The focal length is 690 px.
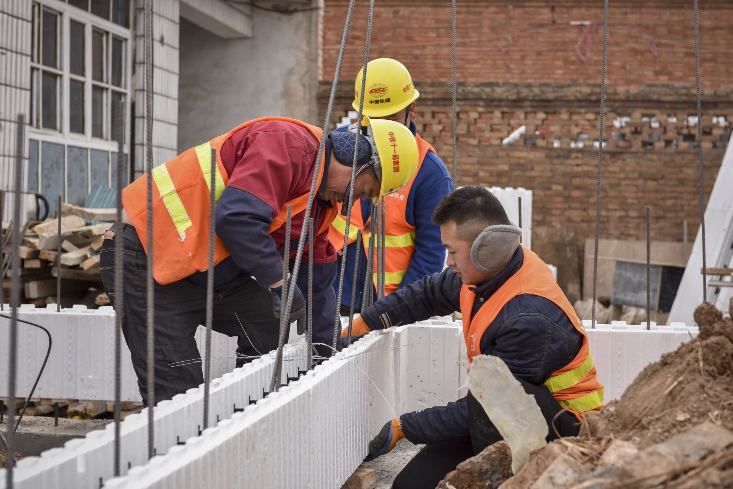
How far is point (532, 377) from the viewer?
8.38ft

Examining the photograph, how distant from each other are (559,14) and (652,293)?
6.54 meters

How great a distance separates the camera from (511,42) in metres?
13.4

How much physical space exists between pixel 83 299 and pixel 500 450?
5268mm

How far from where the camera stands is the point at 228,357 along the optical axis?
4117 millimetres

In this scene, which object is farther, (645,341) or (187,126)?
(187,126)

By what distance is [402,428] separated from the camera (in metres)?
2.79

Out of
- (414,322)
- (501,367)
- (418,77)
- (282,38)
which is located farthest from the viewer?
(418,77)

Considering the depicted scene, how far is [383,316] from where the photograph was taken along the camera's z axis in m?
3.28

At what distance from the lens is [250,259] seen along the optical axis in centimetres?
254

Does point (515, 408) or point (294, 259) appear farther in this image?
point (294, 259)

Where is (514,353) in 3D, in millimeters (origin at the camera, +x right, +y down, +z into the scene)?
(541, 397, 2527)

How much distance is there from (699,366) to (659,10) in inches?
518

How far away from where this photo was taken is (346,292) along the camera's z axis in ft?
13.5

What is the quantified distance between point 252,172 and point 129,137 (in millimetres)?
6336

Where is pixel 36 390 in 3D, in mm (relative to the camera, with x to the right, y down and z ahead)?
(-1971, 874, 4137)

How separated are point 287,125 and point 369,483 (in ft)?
5.27

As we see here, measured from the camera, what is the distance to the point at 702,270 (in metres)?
3.62

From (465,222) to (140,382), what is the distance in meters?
1.53

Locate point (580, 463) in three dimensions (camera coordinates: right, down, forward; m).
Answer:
(0.53, 0.54, 1.71)

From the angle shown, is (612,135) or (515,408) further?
(612,135)

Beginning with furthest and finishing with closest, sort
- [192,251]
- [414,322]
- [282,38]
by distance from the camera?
1. [282,38]
2. [414,322]
3. [192,251]

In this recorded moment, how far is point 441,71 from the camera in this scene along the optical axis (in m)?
13.2
